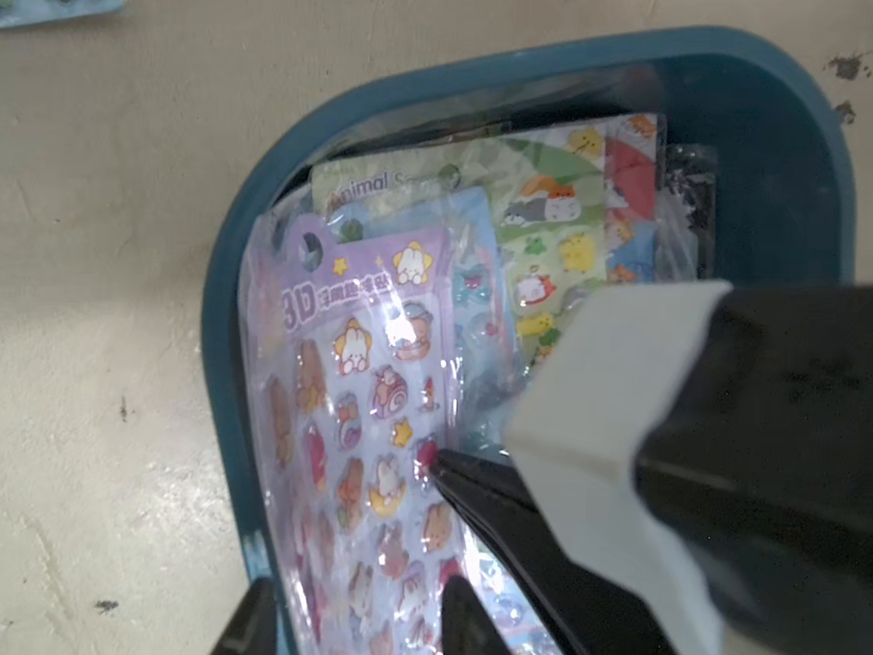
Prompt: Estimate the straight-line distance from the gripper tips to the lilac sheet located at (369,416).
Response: 6.3 centimeters

